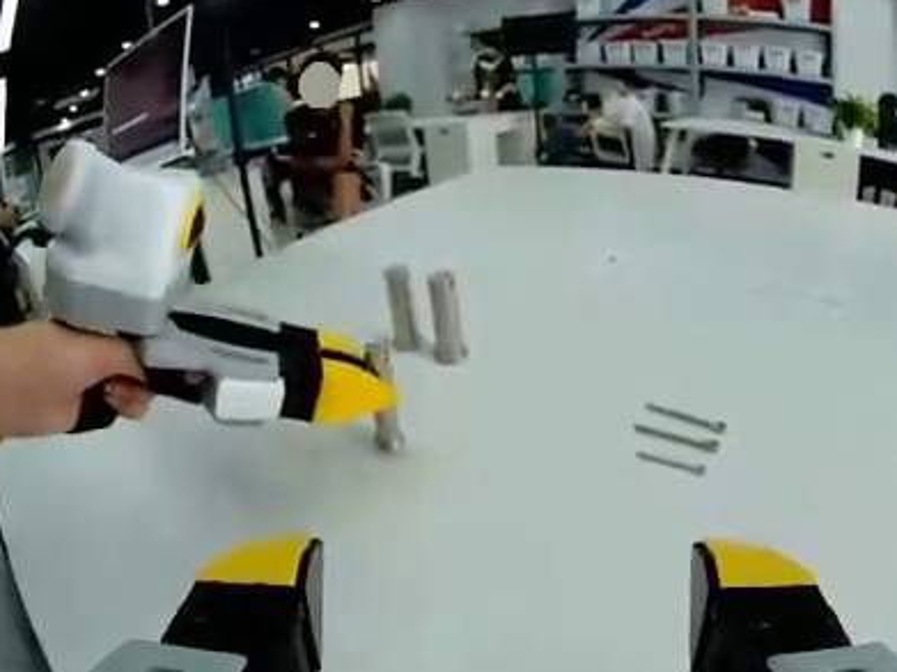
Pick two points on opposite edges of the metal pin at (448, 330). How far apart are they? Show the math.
Actual span ~ 6.7 cm
Edge pixels: (444, 271), (451, 363)
Span in the image = sqrt((451 - 444)**2 + (363 - 271)**2) = 92 px
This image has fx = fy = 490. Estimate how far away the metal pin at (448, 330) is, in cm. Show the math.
Distance = focal length * actual span / span in the image = 490 * 6.7 / 92 = 35.7 cm
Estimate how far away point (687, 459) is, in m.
0.243
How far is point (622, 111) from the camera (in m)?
3.899
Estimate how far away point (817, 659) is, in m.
0.067
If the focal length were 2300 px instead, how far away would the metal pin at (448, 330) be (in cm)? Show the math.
Distance = focal length * actual span / span in the image = 2300 * 6.7 / 92 = 167.5 cm
